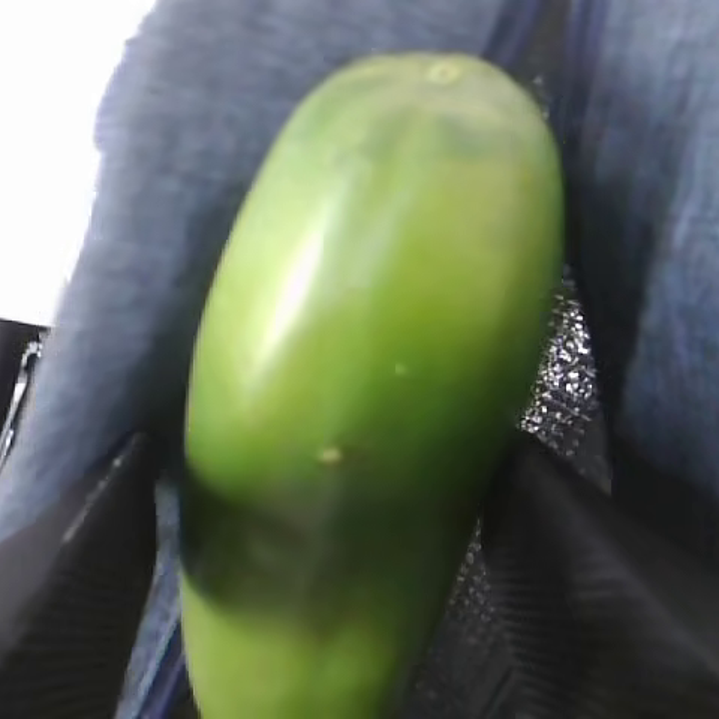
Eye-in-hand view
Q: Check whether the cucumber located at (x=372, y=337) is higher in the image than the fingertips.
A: yes
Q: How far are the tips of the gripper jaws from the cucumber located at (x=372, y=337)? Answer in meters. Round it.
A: 0.04 m
